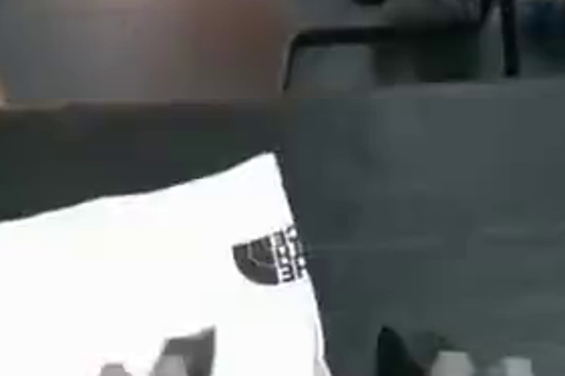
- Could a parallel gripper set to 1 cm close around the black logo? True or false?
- false
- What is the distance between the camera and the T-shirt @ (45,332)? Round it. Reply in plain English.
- It's roughly 25 cm from the lens.
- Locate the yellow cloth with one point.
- I'd need a view that shows the yellow cloth, and this one doesn't.
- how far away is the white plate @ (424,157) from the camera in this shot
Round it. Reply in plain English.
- I can't tell, because I don't see any white plate.
